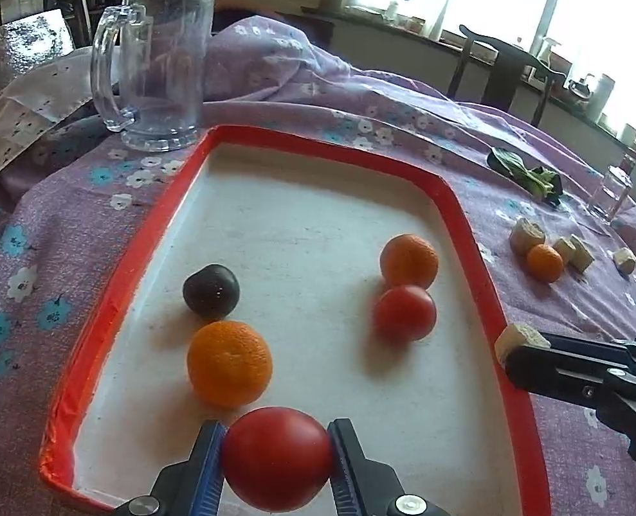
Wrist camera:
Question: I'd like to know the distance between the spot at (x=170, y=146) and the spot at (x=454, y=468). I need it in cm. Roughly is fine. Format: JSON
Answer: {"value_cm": 33}

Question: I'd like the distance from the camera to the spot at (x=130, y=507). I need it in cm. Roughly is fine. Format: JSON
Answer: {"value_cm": 7}

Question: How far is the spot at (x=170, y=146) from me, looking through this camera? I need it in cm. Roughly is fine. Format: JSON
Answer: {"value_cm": 34}

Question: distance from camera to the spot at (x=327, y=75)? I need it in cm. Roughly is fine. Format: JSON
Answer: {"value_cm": 59}

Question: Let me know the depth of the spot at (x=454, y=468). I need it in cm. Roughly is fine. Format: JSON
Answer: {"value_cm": 16}

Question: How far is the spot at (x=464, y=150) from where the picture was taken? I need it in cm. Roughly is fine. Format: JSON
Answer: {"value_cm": 54}

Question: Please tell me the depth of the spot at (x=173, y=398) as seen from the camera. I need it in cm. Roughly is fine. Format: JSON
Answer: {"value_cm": 16}

